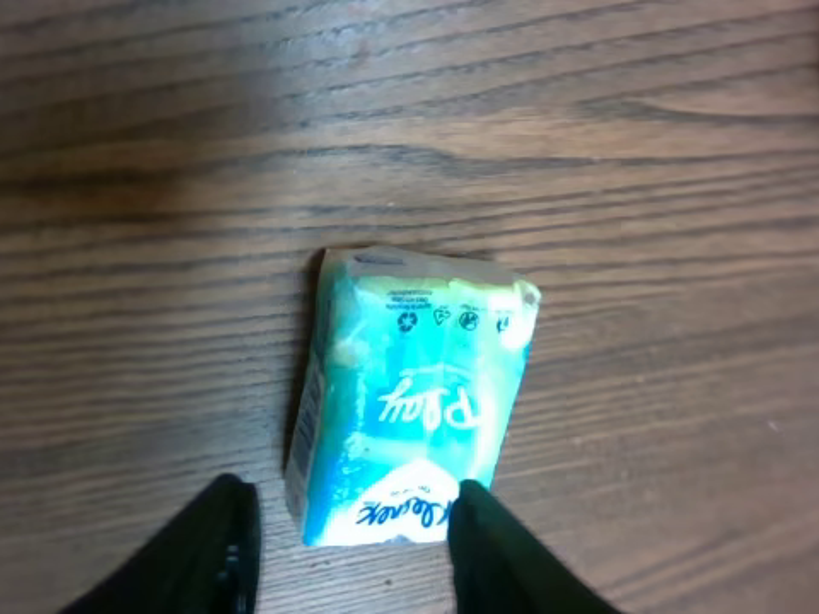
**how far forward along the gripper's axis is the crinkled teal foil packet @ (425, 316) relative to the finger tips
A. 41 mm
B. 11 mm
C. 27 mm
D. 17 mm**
A. 41 mm

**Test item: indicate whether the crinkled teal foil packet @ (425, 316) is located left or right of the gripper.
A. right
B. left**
A. right

